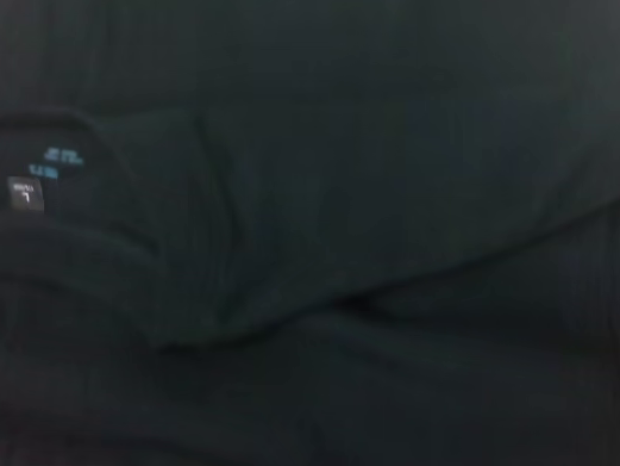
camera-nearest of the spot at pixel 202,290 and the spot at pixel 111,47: spot at pixel 202,290
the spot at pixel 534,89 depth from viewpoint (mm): 264
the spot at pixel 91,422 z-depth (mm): 271
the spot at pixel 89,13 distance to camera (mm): 377
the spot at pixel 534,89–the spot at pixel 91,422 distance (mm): 204
